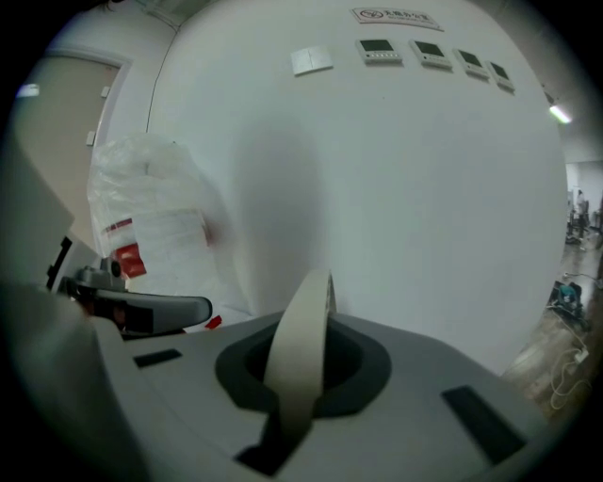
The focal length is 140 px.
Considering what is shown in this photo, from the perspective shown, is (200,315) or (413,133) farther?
(413,133)

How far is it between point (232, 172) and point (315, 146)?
0.197 metres

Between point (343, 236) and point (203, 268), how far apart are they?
1.002ft

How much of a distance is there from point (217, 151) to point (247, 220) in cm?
20.3

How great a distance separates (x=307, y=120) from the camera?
22.6 cm

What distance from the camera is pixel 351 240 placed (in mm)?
257

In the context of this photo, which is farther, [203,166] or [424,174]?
[203,166]

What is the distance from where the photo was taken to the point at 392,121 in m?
0.187

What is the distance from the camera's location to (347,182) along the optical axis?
0.237m

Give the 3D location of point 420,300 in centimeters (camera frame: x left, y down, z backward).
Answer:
(-24.9, 12.9, -23.9)

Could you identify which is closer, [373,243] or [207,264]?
[373,243]

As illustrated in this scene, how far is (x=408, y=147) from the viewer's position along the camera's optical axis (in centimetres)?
19.1

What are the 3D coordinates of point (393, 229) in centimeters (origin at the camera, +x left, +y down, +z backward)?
(-16.1, -2.0, -23.2)

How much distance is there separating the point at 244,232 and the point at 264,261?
0.266ft

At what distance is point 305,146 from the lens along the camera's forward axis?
240 mm

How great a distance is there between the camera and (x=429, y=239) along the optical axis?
0.215 metres

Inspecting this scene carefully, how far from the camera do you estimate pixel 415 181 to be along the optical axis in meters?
0.202
